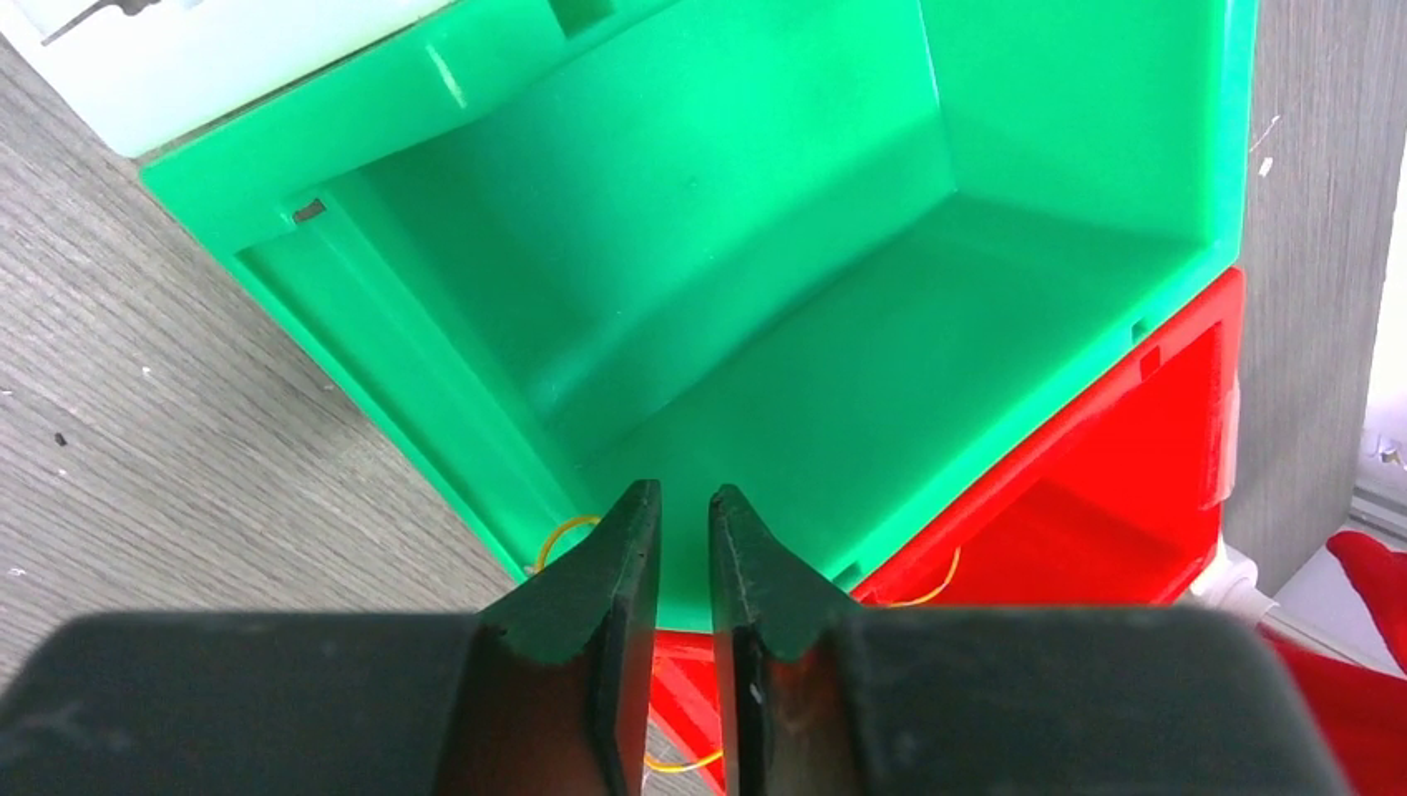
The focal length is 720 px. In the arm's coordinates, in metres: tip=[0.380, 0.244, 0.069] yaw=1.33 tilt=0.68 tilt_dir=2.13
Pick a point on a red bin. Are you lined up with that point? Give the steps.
Red bin: pixel (1079, 498)
Going straight down, the gripper lands at: (589, 410)
Gap right in the picture ≈ 0.176 m
Gap up in the picture ≈ -0.060 m
Picture right, in the arm's axes = (cos(yaw), sin(yaw)) = (cos(1.33), sin(1.33)) = (0.238, 0.971)
Picture up, in the arm's axes = (-sin(yaw), cos(yaw)) = (-0.971, 0.238)
Move = gap right · picture right + gap up · picture up = 0.176 · (0.238, 0.971) + (-0.060) · (-0.971, 0.238) = (0.100, 0.157) m
Target = tip + move = (0.380, 0.244) + (0.100, 0.157) = (0.480, 0.401) m
Distance to move = √(0.100² + 0.157²) = 0.186 m
Lined up (within 0.02 m)? 0.186 ≥ 0.02, so no
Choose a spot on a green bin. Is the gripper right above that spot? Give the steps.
Green bin: pixel (863, 249)
Going straight down, the gripper lands at: (589, 410)
Gap right in the picture ≈ 0.087 m
Gap up in the picture ≈ 0.035 m
Picture right, in the arm's axes = (cos(yaw), sin(yaw)) = (cos(1.33), sin(1.33)) = (0.238, 0.971)
Picture up, in the arm's axes = (-sin(yaw), cos(yaw)) = (-0.971, 0.238)
Move = gap right · picture right + gap up · picture up = 0.087 · (0.238, 0.971) + 0.035 · (-0.971, 0.238) = (-0.013, 0.093) m
Target = tip + move = (0.380, 0.244) + (-0.013, 0.093) = (0.367, 0.337) m
Distance to move = √((-0.013)² + 0.093²) = 0.094 m
Lined up (within 0.02 m)? 0.094 ≥ 0.02, so no
